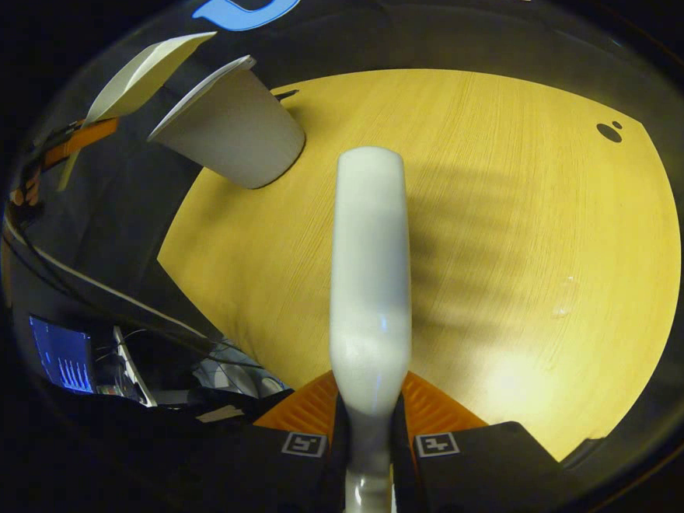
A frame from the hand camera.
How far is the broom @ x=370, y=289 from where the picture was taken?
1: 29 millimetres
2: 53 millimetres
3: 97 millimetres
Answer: 3
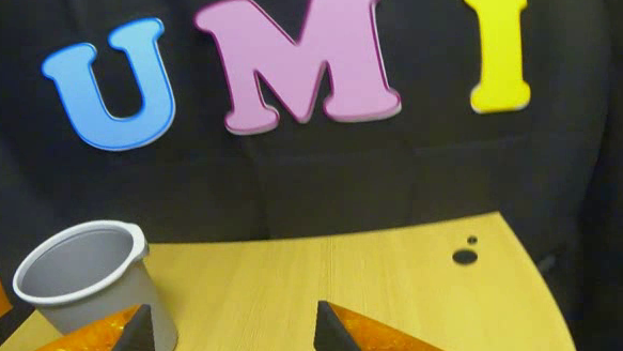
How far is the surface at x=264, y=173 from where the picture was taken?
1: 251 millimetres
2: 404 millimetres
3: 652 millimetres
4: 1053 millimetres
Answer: 3
